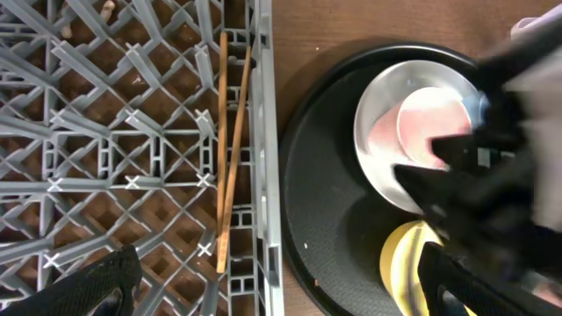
the wooden chopsticks at x=235, y=145 distance (gripper tips): 0.216 m
